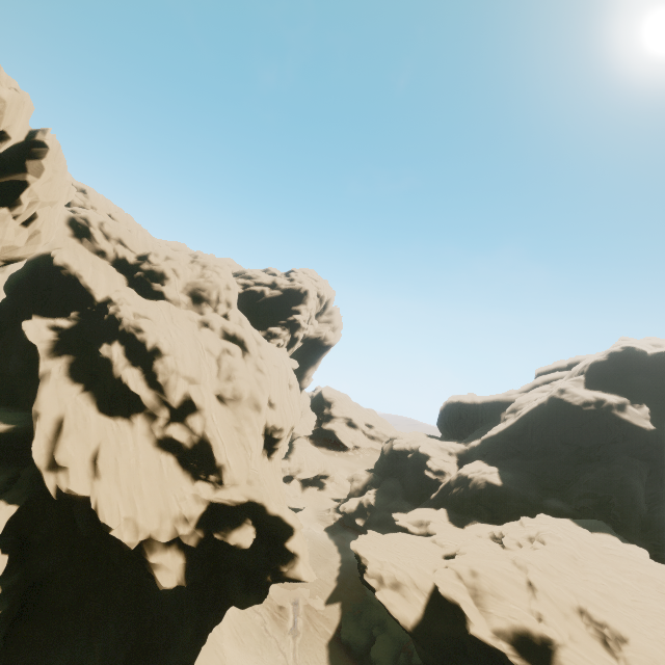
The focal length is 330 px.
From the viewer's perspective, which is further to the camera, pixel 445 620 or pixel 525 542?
pixel 525 542

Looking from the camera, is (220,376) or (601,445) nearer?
(220,376)

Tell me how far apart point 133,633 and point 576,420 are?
62185 mm

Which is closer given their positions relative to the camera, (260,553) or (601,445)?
(260,553)

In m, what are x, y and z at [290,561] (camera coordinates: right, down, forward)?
(-3.23, 17.57, 25.50)

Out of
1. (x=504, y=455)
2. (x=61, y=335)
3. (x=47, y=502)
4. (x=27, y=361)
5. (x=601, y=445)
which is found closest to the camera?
(x=47, y=502)

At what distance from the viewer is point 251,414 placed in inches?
1248

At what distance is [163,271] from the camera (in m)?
39.7

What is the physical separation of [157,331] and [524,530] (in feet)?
150

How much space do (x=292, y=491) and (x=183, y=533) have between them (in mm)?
45300

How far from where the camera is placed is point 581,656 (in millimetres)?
23703

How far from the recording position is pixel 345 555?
55688 millimetres

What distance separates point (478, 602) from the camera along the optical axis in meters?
27.5

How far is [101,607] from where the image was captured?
20.7 metres

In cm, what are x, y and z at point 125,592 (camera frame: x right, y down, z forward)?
(-1366, 1715, 2191)

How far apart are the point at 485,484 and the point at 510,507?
4.20 m

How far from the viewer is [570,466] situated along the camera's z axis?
2058 inches

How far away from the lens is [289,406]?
39062mm

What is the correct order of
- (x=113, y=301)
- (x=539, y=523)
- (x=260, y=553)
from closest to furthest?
(x=260, y=553)
(x=113, y=301)
(x=539, y=523)

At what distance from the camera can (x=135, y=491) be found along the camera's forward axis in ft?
74.7

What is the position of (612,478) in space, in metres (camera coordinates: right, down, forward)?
(39.92, 20.81, 47.41)

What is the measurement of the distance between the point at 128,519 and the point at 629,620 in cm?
3856

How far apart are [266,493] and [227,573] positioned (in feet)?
18.9
